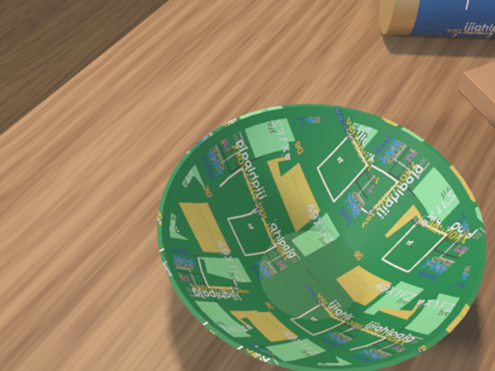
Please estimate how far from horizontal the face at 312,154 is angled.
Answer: Approximately 47°.
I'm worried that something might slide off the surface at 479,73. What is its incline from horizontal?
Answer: Approximately 0°.
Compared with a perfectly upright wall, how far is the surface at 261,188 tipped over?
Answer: Approximately 44°.
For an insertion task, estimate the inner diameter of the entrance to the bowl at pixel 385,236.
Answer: Approximately 0.134 m.
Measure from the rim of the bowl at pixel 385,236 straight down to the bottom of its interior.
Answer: Approximately 0.046 m.
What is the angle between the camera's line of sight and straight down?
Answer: Approximately 39°.
